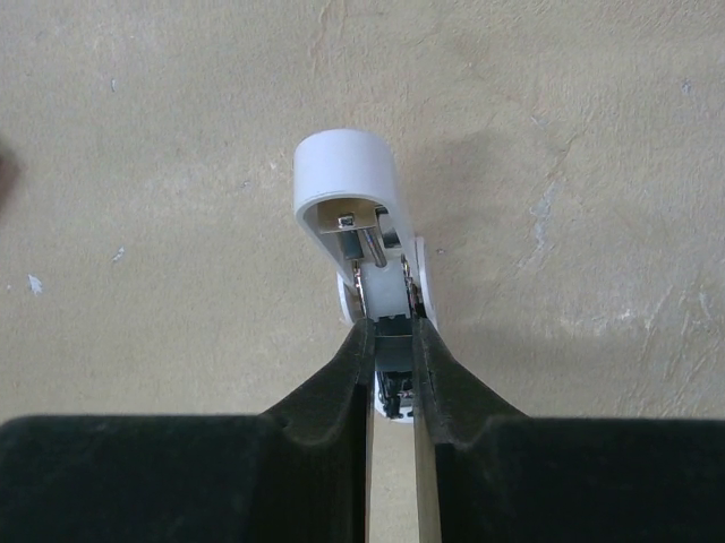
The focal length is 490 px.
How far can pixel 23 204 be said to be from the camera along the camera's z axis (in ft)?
0.617

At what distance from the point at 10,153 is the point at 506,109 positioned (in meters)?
0.175

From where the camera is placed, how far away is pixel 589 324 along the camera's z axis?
0.541ft

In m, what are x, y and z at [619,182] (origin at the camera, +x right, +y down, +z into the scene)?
(0.084, -0.029, 0.155)

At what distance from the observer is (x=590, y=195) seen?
15.7 cm

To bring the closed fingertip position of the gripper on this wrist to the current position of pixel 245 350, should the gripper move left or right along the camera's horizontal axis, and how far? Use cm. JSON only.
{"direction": "left", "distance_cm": 5.3}

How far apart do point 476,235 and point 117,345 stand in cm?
14.1

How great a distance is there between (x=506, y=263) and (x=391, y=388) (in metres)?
0.058

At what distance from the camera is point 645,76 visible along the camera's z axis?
0.485ft

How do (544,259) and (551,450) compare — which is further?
(544,259)

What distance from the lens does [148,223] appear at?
18.2cm

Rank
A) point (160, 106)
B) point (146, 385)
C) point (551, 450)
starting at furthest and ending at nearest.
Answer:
point (146, 385) → point (160, 106) → point (551, 450)

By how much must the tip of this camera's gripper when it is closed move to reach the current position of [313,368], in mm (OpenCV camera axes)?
(-28, 18, 34)

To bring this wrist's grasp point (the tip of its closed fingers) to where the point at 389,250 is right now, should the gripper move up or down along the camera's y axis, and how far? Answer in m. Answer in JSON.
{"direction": "up", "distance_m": 0.024}

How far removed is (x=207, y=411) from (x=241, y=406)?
1.4 cm

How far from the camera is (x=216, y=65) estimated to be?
168mm

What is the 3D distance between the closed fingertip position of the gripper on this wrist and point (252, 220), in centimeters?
6.6

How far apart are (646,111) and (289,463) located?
0.159 m

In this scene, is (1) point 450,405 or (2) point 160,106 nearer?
(1) point 450,405

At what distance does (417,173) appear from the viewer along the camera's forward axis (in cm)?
16.4

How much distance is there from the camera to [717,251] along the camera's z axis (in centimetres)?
15.4

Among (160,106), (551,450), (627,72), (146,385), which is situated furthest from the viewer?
(146,385)

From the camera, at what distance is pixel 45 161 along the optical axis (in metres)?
0.184

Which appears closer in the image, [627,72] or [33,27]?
[627,72]

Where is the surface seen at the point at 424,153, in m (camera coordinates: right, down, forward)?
(0.021, -0.039, 0.163)

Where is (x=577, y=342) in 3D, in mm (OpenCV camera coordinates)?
(75, 25, 167)
